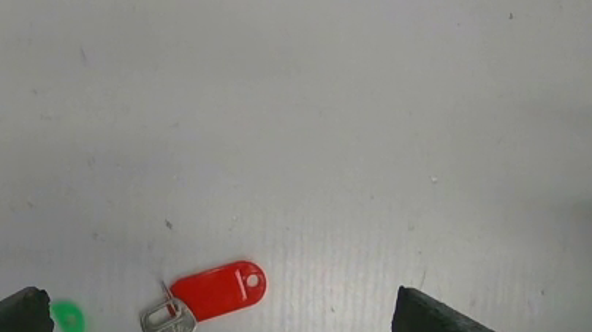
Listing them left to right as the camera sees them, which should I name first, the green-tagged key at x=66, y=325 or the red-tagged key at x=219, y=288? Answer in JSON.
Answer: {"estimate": "the green-tagged key"}
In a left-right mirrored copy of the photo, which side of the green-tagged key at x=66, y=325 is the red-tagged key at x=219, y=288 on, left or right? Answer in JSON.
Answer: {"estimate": "left"}
